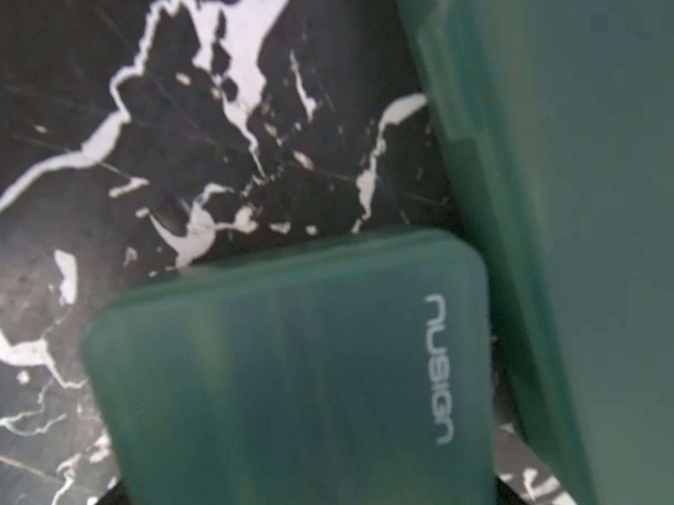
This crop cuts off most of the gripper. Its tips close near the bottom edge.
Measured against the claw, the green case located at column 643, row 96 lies right.
